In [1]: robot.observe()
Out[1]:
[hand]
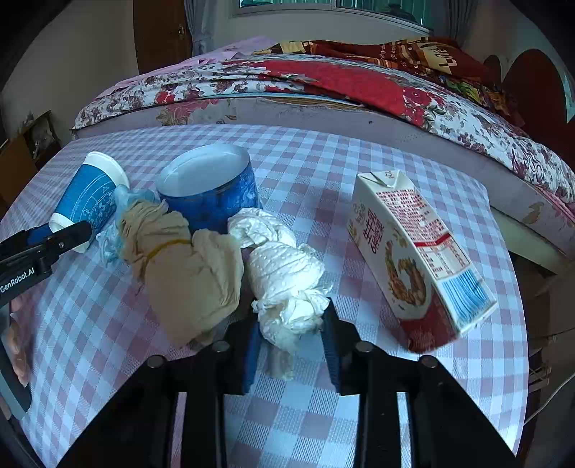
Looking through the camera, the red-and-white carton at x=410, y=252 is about 95 mm away.
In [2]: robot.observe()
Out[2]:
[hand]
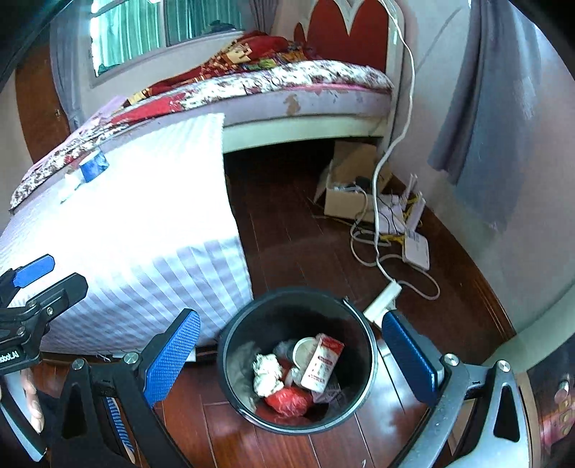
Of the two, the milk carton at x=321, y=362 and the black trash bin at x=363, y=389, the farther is the milk carton.
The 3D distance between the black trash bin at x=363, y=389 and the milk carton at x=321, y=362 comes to 129 mm.
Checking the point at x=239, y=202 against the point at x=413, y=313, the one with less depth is the point at x=413, y=313.
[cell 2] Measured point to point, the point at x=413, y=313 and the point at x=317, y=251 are 371 mm apart.
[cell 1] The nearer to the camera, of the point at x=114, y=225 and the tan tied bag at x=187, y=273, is the tan tied bag at x=187, y=273.
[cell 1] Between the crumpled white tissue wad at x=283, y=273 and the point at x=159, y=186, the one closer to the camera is the crumpled white tissue wad at x=283, y=273.
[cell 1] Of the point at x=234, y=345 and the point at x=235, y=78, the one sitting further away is the point at x=235, y=78.
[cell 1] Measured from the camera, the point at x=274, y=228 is 120 mm away.
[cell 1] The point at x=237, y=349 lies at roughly 78 mm from the camera.
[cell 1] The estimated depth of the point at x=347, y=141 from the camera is 259 mm.
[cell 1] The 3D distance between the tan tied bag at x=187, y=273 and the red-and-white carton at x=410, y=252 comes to 107 mm.
